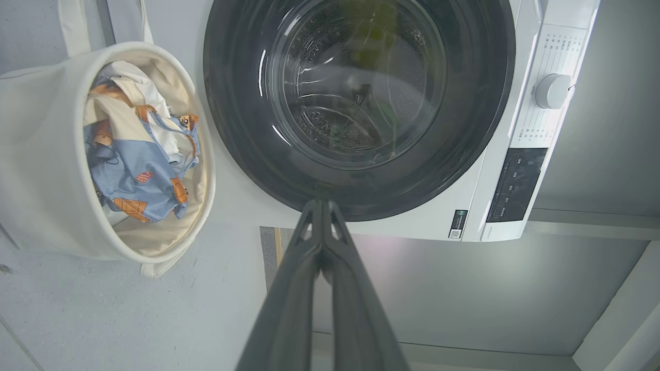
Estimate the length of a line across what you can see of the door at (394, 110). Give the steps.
Physical size ≈ 48.3 cm
Opposite edges: (211, 110), (503, 110)
Size in pixels = 503 − 211 = 292 px
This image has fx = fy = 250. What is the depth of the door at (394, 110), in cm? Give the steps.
Depth = focal length × physical size / size in pixels = 250 × 48.3 / 292 = 41.4 cm
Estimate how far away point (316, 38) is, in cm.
44.0
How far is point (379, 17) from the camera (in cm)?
41.0
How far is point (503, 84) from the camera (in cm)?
37.3
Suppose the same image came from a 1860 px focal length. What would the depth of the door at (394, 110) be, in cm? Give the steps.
Depth = focal length × physical size / size in pixels = 1860 × 48.3 / 292 = 307.7 cm
